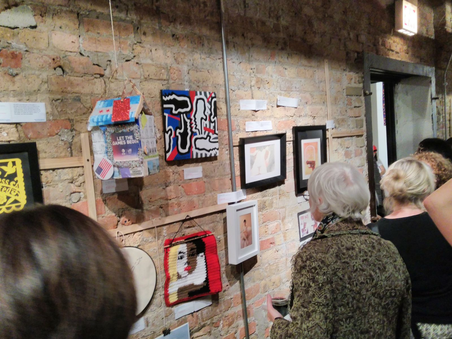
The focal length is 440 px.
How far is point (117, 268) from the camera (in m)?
0.997
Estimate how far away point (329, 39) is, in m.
2.829
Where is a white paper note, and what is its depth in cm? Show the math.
Pixel: (192, 306)
Edge pixels: (174, 313), (211, 299)
Size in pixels = √((211 - 174)² + (313 - 299)²) = 40 px
Physical size ≈ 18.6 cm
Depth = focal length × physical size / size in pixels = 440 × 18.6 / 40 = 204.6 cm
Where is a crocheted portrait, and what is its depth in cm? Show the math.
Pixel: (191, 268)
Edge pixels: (182, 301), (201, 232)
Size in pixels = √((201 - 182)² + (301 - 232)²) = 72 px
Physical size ≈ 33.2 cm
Depth = focal length × physical size / size in pixels = 440 × 33.2 / 72 = 202.9 cm
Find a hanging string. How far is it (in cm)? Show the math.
Pixel: (160, 275)
Edge pixels: (155, 226), (165, 328)
Size in pixels = √((165 - 155)² + (328 - 226)²) = 102 px
Physical size ≈ 45.1 cm
Depth = focal length × physical size / size in pixels = 440 × 45.1 / 102 = 194.5 cm
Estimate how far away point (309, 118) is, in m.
2.682
